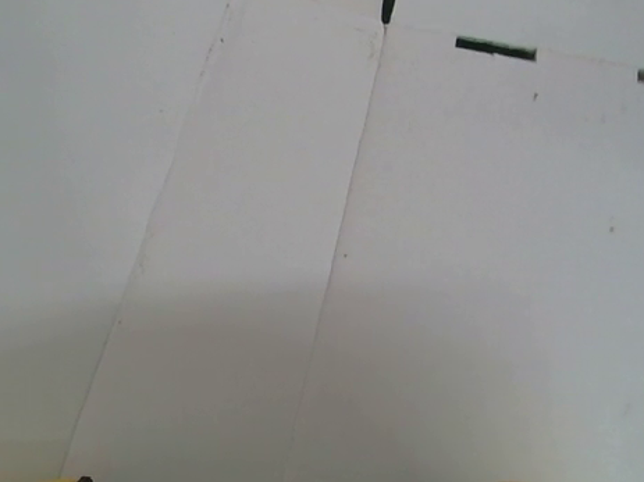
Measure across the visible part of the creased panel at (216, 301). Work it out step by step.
Physical size ≈ 3.7 cm
Edges: (133, 282), (316, 324)
Apparent size = √((316 − 133)² + (324 − 282)²) = 188 px
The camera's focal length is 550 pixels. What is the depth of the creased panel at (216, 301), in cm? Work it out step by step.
Distance from the camera = focal length × physical size ÷ apparent size = 550 × 3.7 ÷ 188 = 10.8 cm
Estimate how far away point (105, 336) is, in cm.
10.2
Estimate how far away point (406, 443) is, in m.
0.10
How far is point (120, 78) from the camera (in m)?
0.12
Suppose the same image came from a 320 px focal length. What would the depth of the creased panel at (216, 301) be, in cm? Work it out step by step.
Distance from the camera = focal length × physical size ÷ apparent size = 320 × 3.7 ÷ 188 = 6.3 cm
